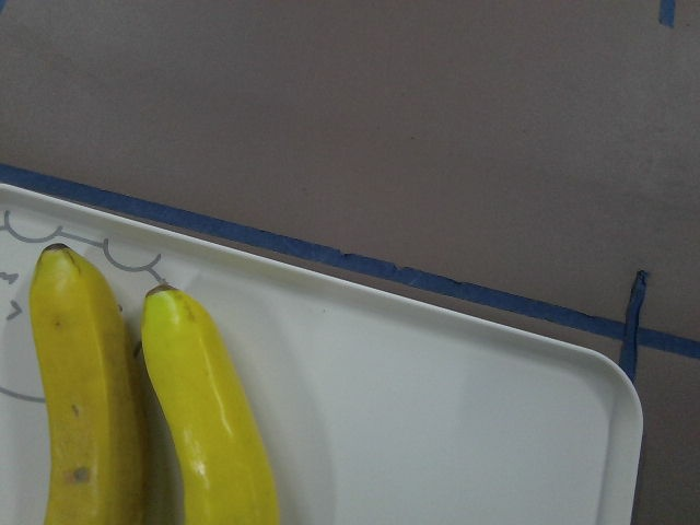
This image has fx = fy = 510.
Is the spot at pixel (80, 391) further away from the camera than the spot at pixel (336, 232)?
nope
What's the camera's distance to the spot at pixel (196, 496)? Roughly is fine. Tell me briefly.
The range from the camera to the spot at pixel (196, 496) is 0.21 meters.
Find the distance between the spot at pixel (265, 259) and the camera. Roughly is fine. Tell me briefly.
Seen from the camera, the spot at pixel (265, 259) lies at a depth of 0.27 meters.
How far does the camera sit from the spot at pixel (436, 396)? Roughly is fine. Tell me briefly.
From the viewpoint of this photo, the spot at pixel (436, 396) is 0.26 meters away.
